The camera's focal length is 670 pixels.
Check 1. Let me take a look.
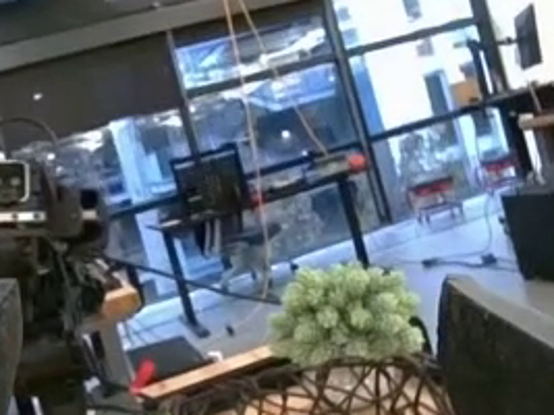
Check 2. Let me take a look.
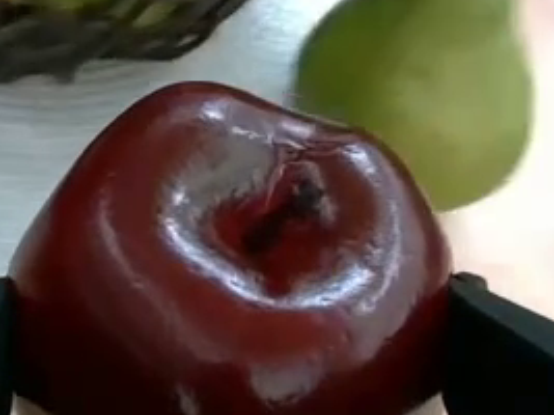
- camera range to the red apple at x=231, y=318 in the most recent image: 8 cm
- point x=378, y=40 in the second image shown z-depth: 20 cm
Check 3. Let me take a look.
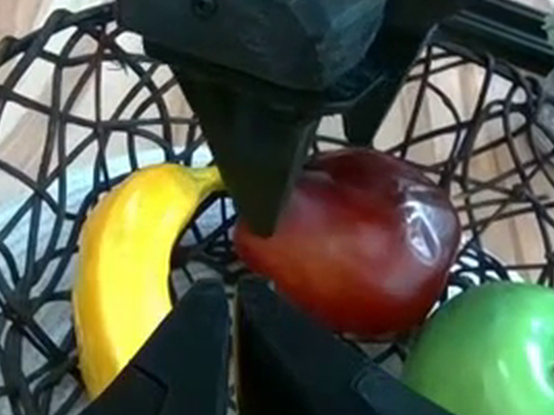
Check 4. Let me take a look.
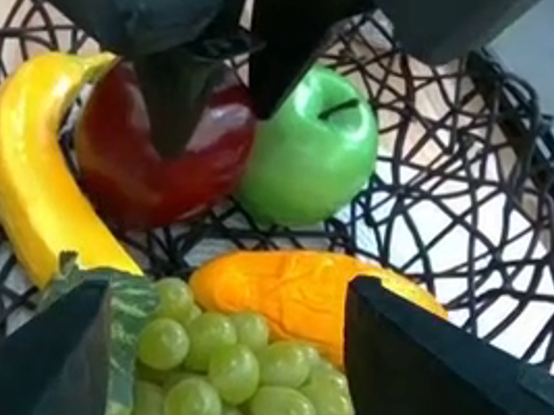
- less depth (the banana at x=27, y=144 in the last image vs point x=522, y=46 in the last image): the banana at x=27, y=144 in the last image
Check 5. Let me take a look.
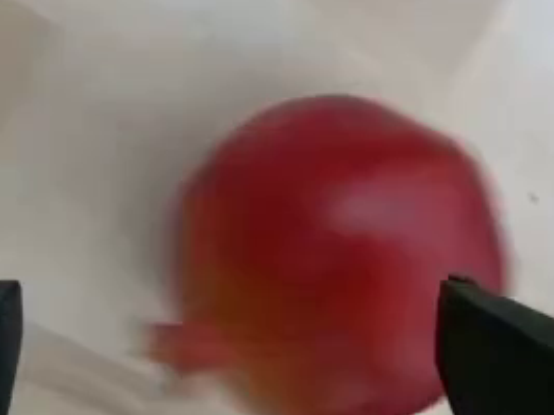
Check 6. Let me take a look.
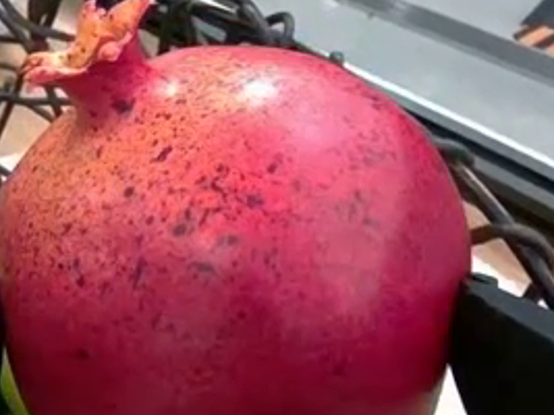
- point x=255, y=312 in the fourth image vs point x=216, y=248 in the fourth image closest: point x=255, y=312 in the fourth image
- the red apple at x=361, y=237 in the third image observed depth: 25 cm
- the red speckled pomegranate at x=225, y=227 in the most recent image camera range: 8 cm
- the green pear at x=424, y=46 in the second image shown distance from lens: 20 cm
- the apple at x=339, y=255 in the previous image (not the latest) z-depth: 16 cm
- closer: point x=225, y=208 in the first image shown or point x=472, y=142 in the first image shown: point x=225, y=208 in the first image shown
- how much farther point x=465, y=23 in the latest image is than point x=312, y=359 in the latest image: 156 cm
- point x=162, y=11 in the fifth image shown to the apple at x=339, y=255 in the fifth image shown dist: 8 cm
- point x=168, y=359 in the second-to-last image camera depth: 21 cm
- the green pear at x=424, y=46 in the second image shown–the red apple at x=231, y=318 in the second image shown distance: 14 cm
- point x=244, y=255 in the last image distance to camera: 8 cm
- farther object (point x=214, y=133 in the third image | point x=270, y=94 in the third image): point x=214, y=133 in the third image
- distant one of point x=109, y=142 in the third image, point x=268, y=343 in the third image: point x=109, y=142 in the third image
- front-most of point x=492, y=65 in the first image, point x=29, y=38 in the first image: point x=29, y=38 in the first image
